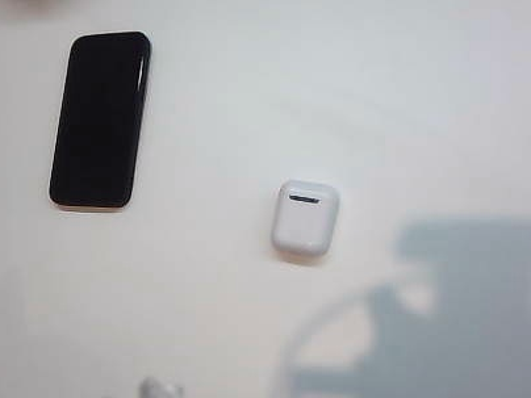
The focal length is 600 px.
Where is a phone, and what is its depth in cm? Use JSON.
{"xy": [97, 139], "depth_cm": 53.4}
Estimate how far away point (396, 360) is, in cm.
41.1
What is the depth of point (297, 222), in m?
0.438
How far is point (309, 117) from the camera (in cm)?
47.6
